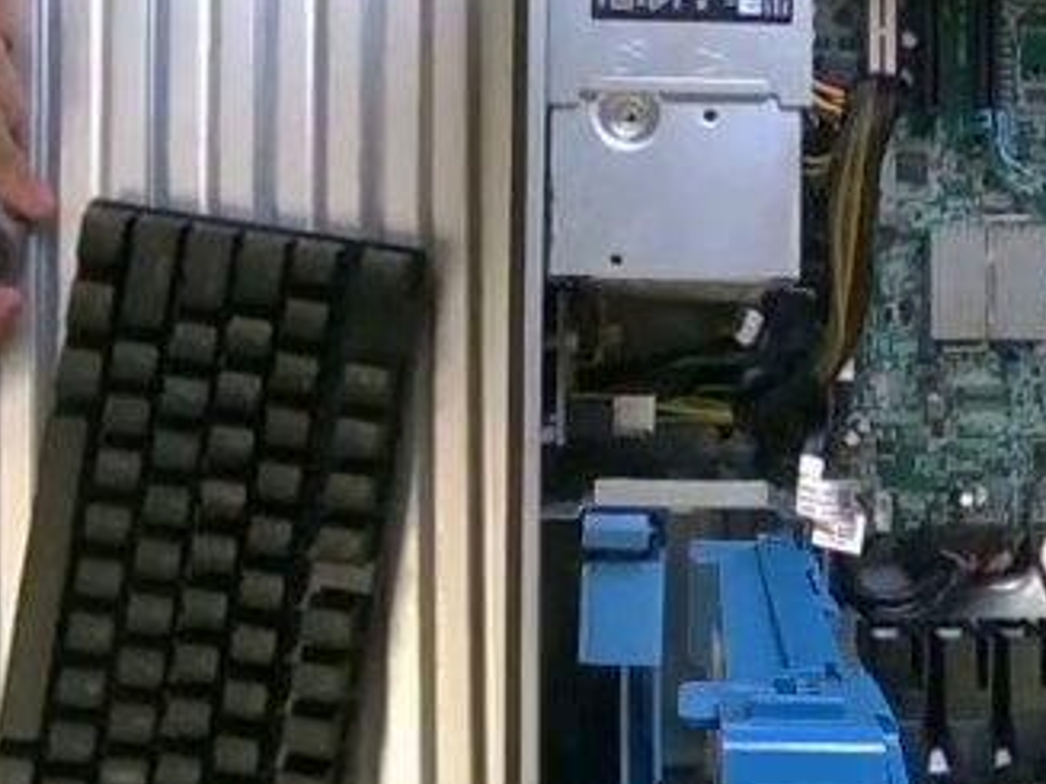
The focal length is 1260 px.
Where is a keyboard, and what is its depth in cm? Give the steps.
Pixel: (215, 472)
Opposite edges: (15, 641), (359, 698)
Size in the image = √((359 - 15)² + (698 - 641)²) = 349 px
True size ≈ 12.2 cm
Depth = focal length × true size / size in the image = 1260 × 12.2 / 349 = 44.0 cm
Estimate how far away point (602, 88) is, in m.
0.312
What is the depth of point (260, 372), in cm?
44.3
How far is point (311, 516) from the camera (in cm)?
44.6
